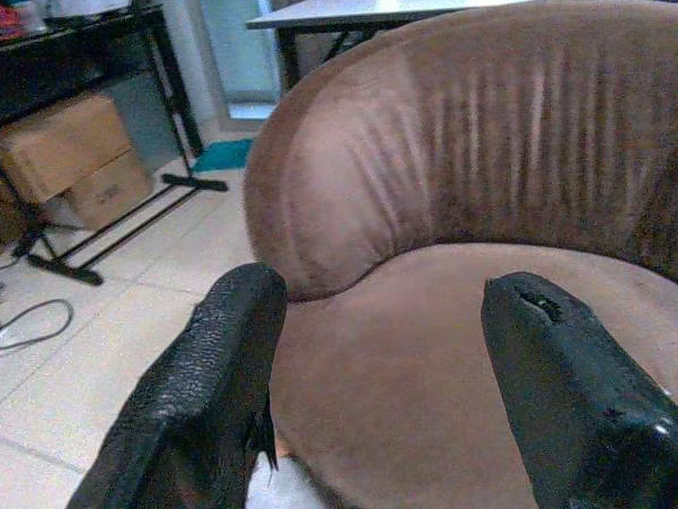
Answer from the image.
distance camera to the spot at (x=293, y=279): 72.2 centimetres.
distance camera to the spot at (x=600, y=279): 69.6 centimetres.
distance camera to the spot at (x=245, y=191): 70.0 centimetres.
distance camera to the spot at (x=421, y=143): 76.4 centimetres.
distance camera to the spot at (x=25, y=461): 102.9 centimetres.
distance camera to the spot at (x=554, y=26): 71.2 centimetres.
